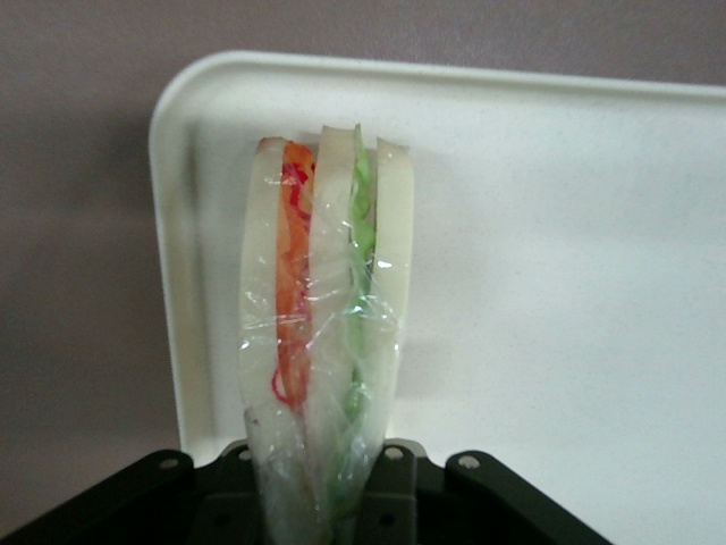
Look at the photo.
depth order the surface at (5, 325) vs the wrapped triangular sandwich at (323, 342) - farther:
The surface at (5, 325)
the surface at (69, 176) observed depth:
0.164 m
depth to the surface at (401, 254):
0.119 m
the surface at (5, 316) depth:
0.181 m
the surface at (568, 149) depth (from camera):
0.169 m
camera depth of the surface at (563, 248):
0.183 m
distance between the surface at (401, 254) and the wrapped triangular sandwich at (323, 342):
0.032 m
